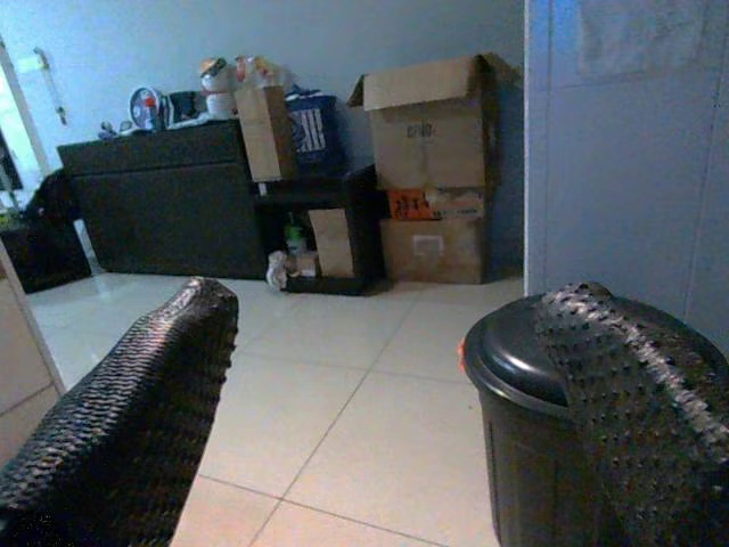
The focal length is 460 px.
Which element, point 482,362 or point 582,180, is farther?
point 582,180

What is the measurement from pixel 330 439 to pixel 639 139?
38.95 inches

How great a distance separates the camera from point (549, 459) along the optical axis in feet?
2.224

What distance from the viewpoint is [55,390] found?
1044 millimetres

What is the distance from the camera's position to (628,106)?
87.1cm

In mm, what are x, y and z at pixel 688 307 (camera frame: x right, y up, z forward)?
(678, -82, 955)

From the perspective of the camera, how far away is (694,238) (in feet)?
2.979

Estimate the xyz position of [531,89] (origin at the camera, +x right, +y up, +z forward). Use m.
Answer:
(0.339, 0.356, 0.923)

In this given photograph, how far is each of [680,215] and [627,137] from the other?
18.9 cm

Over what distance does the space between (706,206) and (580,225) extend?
0.222 m

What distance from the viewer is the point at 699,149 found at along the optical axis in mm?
854

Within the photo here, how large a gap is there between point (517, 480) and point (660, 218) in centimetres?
58.5

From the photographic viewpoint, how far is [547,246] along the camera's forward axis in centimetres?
102.5

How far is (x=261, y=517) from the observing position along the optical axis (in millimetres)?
1018

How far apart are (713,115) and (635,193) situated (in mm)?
177

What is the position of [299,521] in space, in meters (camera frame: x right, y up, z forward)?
(-0.137, -0.549, 0.997)

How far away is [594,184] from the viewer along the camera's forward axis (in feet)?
3.094

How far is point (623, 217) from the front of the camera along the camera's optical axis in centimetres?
94.4

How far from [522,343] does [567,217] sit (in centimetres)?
38.6
